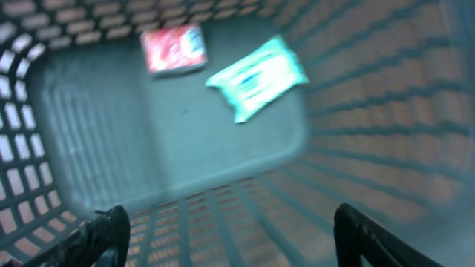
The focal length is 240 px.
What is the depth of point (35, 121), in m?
0.295
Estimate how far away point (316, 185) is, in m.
0.273
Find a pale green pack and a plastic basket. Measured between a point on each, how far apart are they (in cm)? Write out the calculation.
Pale green pack: pixel (253, 81), depth: about 34.0 cm
Plastic basket: pixel (375, 153), depth: about 25.5 cm
Gap across the image: about 15.6 cm
Depth gap = 34.0 - 25.5 = 8.5 cm
Straight-line distance = sqrt(gap across the image^2 + depth gap^2) = sqrt(15.6^2 + 8.5^2) = 17.8 cm
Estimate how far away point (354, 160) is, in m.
0.276
